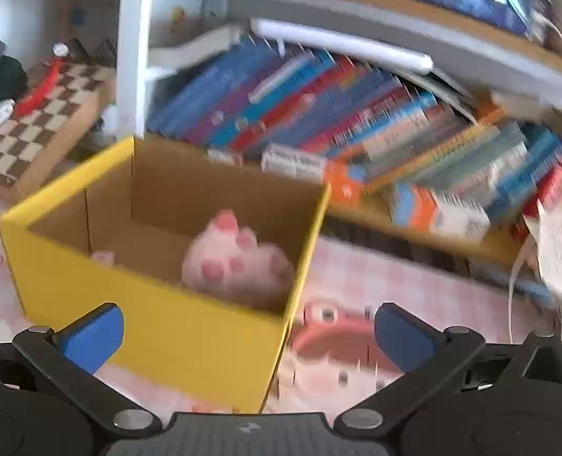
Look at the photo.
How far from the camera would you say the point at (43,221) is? Maybe 0.304 metres.
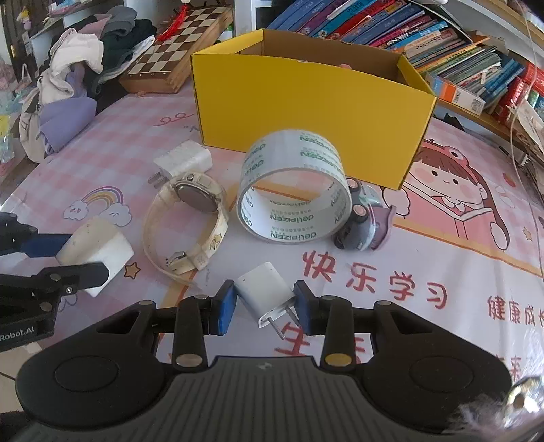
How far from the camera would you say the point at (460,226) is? Maybe 0.225 metres.
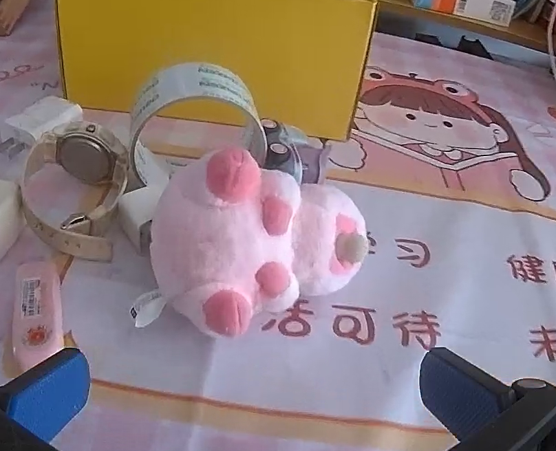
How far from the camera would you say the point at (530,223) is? Maybe 0.365 metres.
